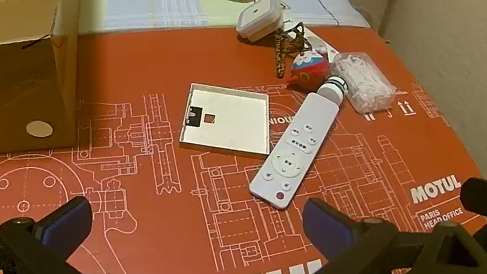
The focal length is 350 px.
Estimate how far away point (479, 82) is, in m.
0.73
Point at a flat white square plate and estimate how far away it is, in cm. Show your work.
Position in the image: (226, 121)
Edges: (185, 114), (269, 125)
Size in pixels = √((269 − 185)² + (125 − 114)²) = 85 px
True size ≈ 9.0 cm
Distance from the camera = focal length × true size ÷ size in pixels = 350 × 9.0 ÷ 85 = 37.1 cm
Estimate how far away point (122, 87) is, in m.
0.39
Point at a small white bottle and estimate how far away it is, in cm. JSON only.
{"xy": [334, 90], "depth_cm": 37.4}
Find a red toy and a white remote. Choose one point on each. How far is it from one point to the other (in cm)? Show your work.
Red toy: at (310, 69), depth ≈ 38.3 cm
White remote: at (294, 149), depth ≈ 32.9 cm
Offset in the image plane ≈ 9.2 cm
Depth offset = 38.3 − 32.9 = 5.4 cm
Straight-line distance = √(offset in the image plane² + depth offset²) = √(9.2² + 5.4²) = 10.7 cm
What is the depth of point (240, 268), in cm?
25.9
